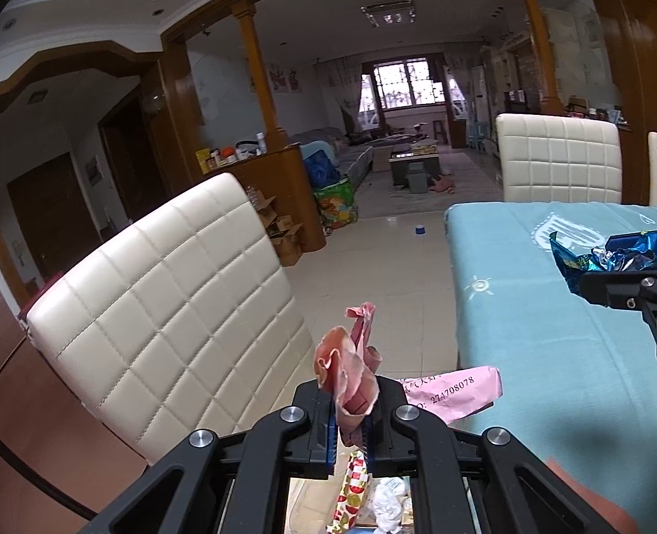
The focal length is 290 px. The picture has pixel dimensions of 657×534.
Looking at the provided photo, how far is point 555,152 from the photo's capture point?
53.8 centimetres

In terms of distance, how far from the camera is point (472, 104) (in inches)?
172.00

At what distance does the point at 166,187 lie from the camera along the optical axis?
2.33 m

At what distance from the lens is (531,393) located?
0.20 metres

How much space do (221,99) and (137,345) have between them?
2811 mm

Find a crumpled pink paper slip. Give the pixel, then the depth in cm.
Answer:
[348, 379], 7.8 cm

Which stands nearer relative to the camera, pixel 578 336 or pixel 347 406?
pixel 347 406

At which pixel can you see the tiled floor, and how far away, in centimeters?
[372,264], 195.9 centimeters

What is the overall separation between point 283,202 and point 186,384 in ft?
6.56

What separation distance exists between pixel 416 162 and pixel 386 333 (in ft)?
7.45

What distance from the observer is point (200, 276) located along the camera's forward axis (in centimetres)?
37.9

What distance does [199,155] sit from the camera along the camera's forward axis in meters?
2.18

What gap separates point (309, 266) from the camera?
217.0cm

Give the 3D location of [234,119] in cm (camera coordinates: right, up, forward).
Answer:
(-90.2, 139.6, 243.3)

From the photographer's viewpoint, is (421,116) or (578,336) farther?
(421,116)

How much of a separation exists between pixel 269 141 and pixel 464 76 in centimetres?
448.3

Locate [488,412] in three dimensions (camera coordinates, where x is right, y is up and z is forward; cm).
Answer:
(13.6, -12.4, 20.1)

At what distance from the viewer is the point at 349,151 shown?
14.378 ft

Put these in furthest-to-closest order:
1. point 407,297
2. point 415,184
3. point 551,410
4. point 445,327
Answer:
1. point 415,184
2. point 407,297
3. point 445,327
4. point 551,410
